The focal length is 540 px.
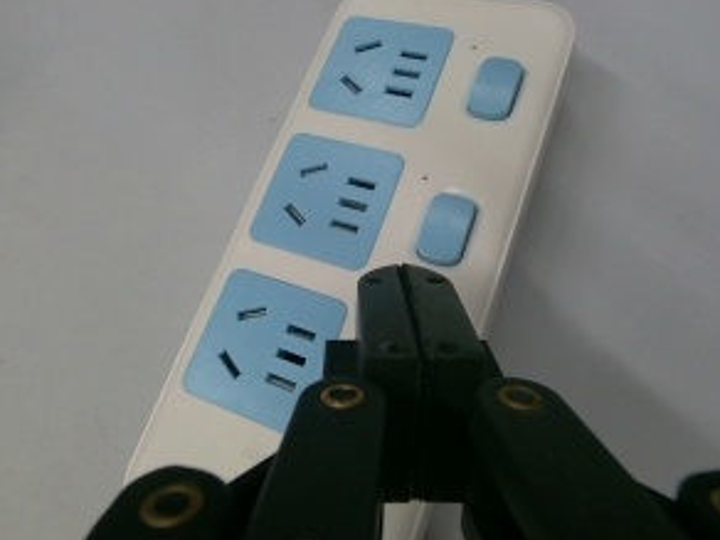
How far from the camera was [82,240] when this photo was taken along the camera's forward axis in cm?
19.0

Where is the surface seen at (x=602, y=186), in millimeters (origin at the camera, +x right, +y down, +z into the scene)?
(70, -24, 157)

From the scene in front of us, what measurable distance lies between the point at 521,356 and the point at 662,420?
0.118 feet

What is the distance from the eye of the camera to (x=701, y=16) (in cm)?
16.7

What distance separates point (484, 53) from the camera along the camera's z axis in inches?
5.77

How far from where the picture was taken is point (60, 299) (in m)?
0.18

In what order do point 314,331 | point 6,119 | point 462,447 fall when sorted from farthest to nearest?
point 6,119, point 314,331, point 462,447

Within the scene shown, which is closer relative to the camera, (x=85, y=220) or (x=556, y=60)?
(x=556, y=60)

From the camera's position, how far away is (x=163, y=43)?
0.703 feet

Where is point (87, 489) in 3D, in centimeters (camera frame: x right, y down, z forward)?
(-8.2, 6.6, 15.8)

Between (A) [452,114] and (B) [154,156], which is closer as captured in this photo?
(A) [452,114]

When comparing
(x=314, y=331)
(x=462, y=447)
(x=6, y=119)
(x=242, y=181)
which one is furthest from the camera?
(x=6, y=119)

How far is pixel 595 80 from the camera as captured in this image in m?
0.17

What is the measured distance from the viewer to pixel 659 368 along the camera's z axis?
5.42 inches

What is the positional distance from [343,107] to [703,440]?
0.407ft

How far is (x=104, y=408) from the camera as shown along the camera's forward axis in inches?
6.54

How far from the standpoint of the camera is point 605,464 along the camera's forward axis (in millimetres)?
56

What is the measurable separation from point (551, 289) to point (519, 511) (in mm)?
105

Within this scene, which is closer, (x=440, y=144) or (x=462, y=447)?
(x=462, y=447)

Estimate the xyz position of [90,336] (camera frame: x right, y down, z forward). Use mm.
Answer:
(-90, 22, 176)

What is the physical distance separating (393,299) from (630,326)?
86 mm

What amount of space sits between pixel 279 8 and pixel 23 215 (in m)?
0.13

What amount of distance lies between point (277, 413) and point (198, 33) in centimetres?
16.2
